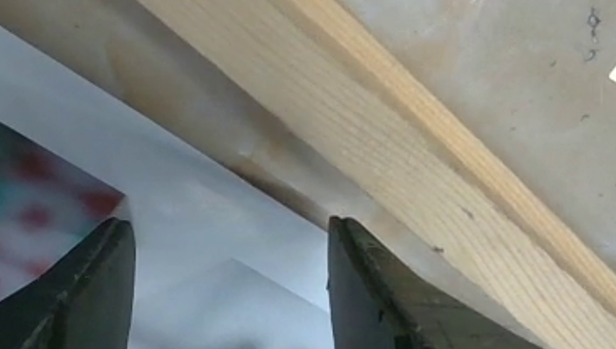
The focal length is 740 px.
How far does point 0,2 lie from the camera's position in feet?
0.406

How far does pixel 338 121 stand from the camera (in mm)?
144

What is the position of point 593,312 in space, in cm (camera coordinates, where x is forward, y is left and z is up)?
(17.4, -6.3, -3.1)

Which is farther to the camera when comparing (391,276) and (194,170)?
(194,170)

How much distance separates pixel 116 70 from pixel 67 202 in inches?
1.15

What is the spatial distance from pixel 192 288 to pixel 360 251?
5.2cm

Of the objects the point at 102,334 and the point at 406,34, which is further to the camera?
the point at 406,34

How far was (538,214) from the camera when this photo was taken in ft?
0.553

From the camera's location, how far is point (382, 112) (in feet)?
0.480

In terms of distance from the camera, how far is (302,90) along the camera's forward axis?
0.140 meters

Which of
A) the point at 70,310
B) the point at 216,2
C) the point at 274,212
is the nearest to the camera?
the point at 70,310

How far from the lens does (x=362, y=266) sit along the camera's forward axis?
11.6 cm

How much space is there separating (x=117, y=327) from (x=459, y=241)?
0.248 feet

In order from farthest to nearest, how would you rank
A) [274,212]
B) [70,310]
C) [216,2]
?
[274,212], [216,2], [70,310]

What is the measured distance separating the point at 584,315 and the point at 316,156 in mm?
73

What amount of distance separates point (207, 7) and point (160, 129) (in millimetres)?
26

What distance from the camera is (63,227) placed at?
146mm

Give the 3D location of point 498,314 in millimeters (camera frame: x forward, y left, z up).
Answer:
(173, -42, -32)

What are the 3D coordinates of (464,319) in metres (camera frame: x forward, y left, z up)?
(0.097, -0.019, -0.018)

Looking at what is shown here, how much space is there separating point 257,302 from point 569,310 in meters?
0.070

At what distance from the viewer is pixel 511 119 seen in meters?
0.158

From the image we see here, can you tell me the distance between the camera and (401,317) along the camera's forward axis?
9.5cm

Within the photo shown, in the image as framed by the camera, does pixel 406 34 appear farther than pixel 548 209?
No
